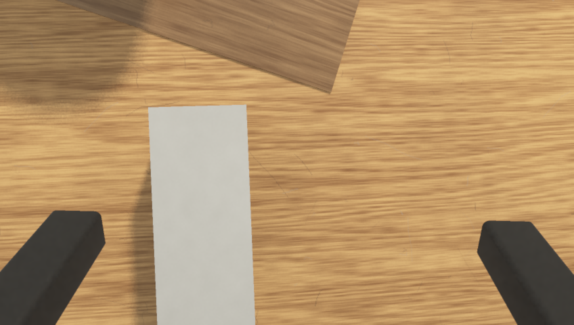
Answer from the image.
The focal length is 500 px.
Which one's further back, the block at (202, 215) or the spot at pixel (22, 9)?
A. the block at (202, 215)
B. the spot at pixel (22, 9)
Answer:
B.
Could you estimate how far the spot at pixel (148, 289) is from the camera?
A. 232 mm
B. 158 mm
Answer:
A.
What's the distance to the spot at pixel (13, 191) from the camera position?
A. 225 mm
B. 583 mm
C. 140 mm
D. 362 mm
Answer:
A.
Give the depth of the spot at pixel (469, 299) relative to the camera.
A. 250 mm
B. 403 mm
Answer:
A.
